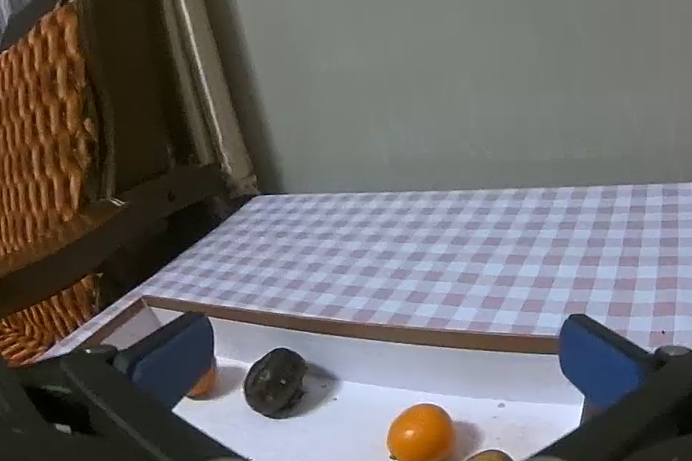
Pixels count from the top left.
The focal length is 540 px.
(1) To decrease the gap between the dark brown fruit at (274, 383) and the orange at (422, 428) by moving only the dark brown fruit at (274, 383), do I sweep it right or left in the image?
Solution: right
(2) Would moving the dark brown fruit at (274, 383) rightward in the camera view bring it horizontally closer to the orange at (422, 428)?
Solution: yes
